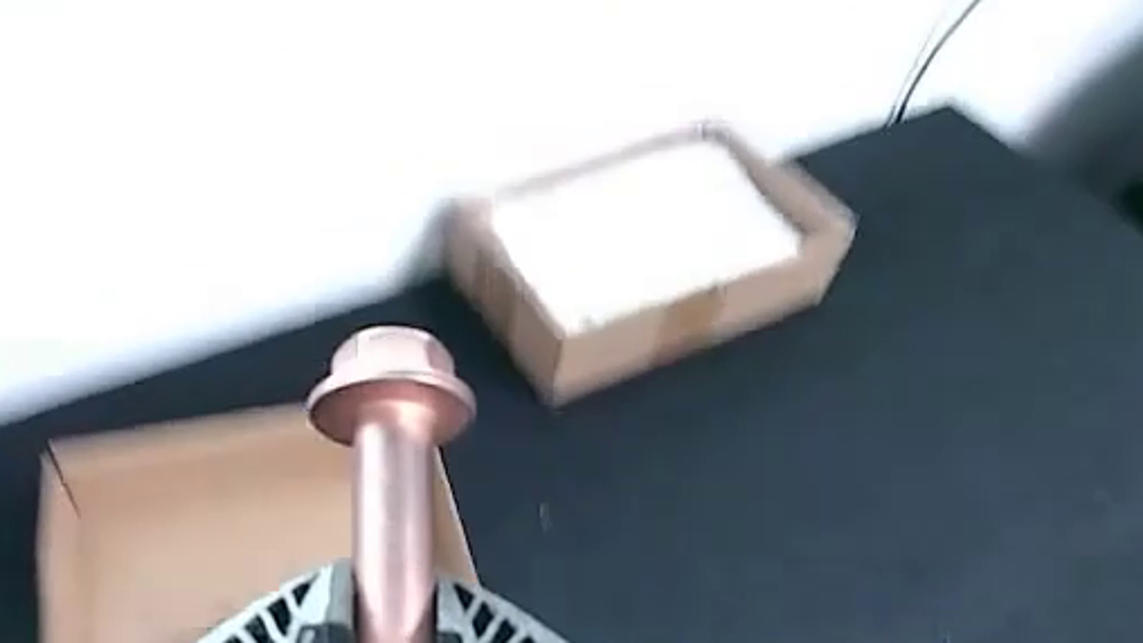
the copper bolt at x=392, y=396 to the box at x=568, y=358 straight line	40.2 cm
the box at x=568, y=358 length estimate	20.8 cm
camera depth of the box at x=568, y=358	53.4 cm
